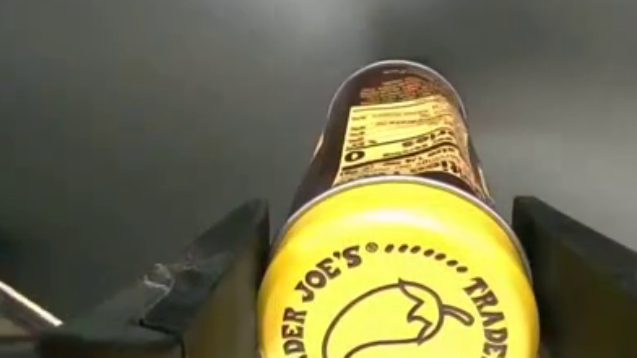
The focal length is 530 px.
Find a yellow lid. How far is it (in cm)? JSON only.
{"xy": [397, 308], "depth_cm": 8.5}
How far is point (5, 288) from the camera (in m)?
0.354
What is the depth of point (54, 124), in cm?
30.6
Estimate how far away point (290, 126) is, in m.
0.271
